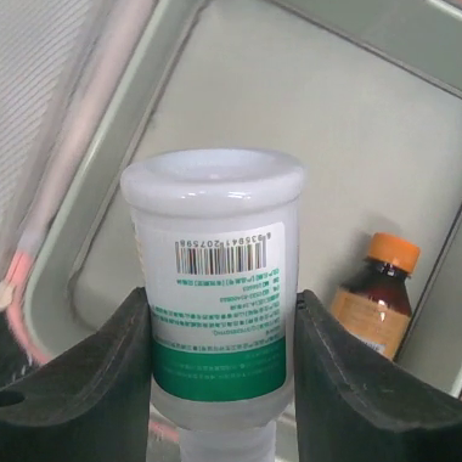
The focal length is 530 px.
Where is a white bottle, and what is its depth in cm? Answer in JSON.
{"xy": [212, 197], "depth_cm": 10.8}
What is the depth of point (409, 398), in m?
0.074
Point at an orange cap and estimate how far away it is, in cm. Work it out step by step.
Location: (392, 251)
Edges: (370, 242), (416, 260)
Size in pixels = √((416 - 370)² + (260 - 242)²) = 49 px
Physical size ≈ 2.8 cm
Distance = focal length · physical size / size in pixels = 530 · 2.8 / 49 = 30.3 cm
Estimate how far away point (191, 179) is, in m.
0.112
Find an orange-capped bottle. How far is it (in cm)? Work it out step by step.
Location: (373, 303)
Edges: (353, 277), (411, 306)
Size in pixels = √((411 - 353)² + (306 - 277)²) = 65 px
Physical size ≈ 3.7 cm
Distance = focal length · physical size / size in pixels = 530 · 3.7 / 65 = 30.2 cm
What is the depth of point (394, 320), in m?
0.292
